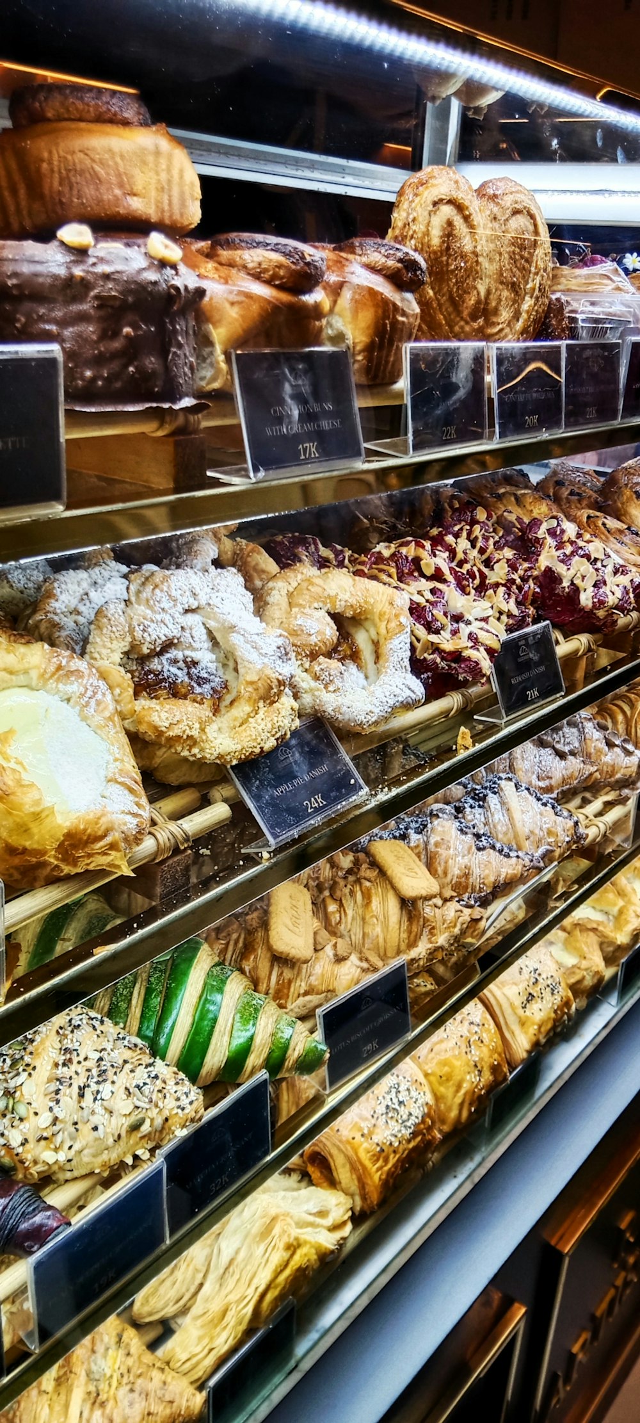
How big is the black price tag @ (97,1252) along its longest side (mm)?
92
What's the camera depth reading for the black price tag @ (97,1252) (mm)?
608
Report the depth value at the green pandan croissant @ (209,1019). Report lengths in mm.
710
